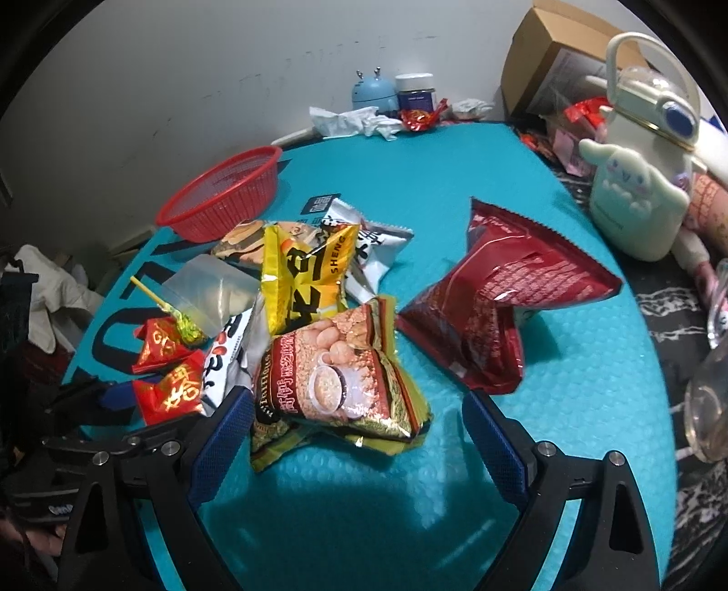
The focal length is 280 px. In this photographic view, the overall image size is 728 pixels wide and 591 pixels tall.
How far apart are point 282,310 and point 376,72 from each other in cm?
46.2

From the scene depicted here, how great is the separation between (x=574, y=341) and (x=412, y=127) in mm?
382

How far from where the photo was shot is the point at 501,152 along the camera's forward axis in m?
0.28

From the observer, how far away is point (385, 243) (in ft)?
0.57

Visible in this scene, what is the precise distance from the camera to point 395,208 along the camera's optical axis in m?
0.24

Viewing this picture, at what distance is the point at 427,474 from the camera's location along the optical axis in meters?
0.11

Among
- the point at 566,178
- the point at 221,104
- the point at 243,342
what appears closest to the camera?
the point at 243,342

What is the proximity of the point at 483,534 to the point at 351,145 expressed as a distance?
1.568 ft

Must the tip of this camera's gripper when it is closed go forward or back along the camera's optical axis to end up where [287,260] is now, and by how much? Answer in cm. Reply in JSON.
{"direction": "forward", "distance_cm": 2.7}

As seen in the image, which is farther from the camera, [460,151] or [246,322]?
[460,151]

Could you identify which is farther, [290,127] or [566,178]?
[290,127]

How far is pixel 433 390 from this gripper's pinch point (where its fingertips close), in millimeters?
38

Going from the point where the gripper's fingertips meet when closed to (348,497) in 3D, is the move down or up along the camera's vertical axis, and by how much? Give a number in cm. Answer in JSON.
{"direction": "down", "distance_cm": 5.1}

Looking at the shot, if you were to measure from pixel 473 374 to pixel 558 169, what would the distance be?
1.059 ft

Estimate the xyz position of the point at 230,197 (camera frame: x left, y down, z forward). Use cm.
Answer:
(12.8, -11.4, 24.6)

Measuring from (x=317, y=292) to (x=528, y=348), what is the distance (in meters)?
0.12

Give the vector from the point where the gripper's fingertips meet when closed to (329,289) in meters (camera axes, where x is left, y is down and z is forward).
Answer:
(0.017, -0.048, 0.027)

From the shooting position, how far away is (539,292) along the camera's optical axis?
92 mm

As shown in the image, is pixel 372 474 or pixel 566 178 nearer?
pixel 372 474

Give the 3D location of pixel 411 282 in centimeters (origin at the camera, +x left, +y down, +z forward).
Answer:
(-3.5, -1.8, 18.3)

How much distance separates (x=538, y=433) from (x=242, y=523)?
156 mm

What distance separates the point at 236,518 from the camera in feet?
0.36

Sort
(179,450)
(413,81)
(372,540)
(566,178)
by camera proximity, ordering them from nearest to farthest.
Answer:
(179,450) → (372,540) → (566,178) → (413,81)

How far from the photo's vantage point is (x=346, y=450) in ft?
0.41

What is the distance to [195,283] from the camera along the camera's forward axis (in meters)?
0.18

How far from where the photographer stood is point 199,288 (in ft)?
0.57

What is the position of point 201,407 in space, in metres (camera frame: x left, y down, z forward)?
(0.091, 0.057, 0.138)
